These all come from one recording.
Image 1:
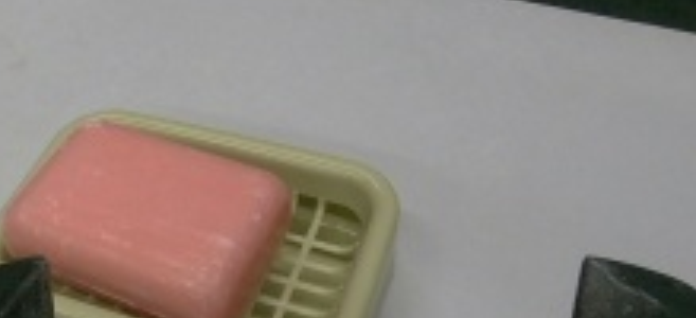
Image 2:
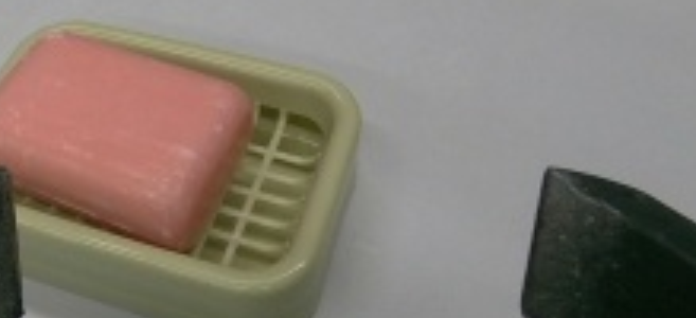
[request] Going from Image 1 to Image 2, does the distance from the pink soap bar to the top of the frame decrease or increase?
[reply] decrease
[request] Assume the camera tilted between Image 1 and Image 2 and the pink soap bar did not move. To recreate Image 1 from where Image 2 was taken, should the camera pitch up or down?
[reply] up
